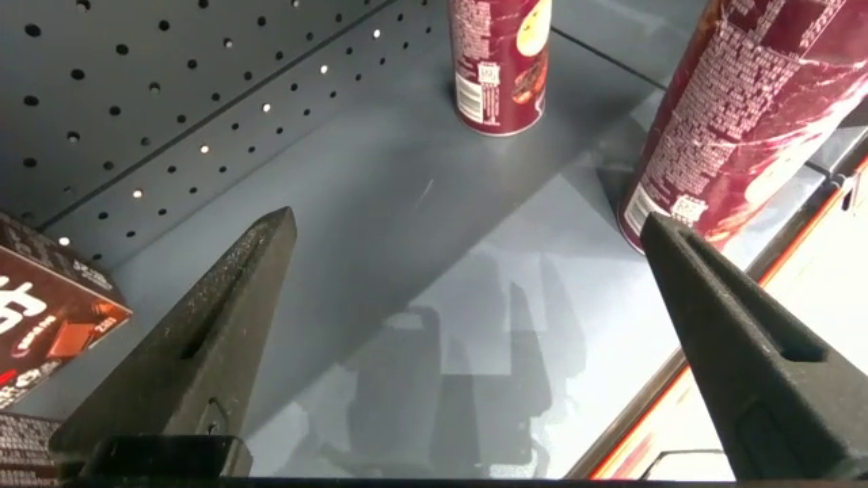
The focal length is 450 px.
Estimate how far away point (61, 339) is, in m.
0.258
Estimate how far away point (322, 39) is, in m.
0.307
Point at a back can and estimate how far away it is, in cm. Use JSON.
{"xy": [501, 65], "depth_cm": 26.8}
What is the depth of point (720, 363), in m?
0.091
